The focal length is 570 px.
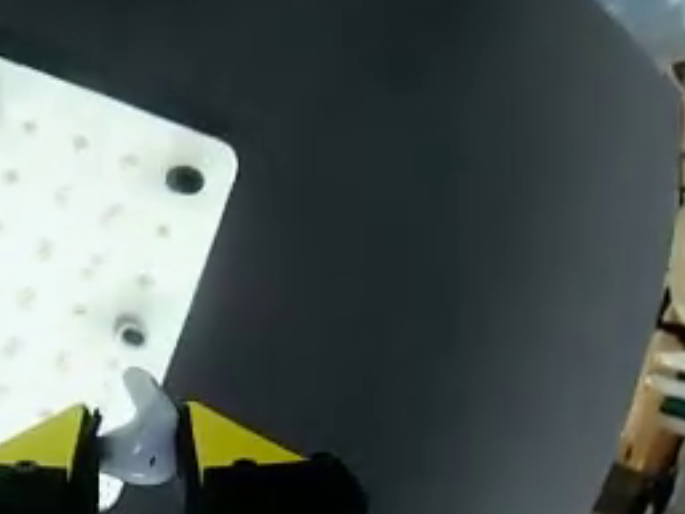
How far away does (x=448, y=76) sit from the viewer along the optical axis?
0.888ft

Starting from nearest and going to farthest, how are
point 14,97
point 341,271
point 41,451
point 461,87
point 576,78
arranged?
1. point 41,451
2. point 14,97
3. point 341,271
4. point 461,87
5. point 576,78

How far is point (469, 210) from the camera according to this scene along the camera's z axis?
28.5 cm

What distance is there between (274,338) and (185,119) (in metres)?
0.10

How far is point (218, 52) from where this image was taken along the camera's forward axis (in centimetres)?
20.9

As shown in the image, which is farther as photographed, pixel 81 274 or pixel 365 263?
pixel 365 263

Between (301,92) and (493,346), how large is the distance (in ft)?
0.57

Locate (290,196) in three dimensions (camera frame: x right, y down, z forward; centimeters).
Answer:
(-2.1, -2.5, 23.2)

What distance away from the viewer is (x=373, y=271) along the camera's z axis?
257 millimetres

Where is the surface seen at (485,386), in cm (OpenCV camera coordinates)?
(8.4, 7.2, 30.8)

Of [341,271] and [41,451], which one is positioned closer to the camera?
[41,451]

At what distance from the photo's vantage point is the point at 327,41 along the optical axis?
234 millimetres

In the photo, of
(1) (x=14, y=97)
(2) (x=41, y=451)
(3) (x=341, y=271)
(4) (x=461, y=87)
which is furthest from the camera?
(4) (x=461, y=87)

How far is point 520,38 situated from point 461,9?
47 millimetres

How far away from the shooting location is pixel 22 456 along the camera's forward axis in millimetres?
81

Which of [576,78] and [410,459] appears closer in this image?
[410,459]

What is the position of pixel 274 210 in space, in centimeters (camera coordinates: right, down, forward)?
(-2.8, -1.9, 22.9)

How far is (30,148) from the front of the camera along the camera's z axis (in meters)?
0.17

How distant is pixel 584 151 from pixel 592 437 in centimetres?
20.6

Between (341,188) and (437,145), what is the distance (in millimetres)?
59

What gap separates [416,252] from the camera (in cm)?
26.9

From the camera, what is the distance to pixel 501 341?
0.31 m

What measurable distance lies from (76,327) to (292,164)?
0.11 meters
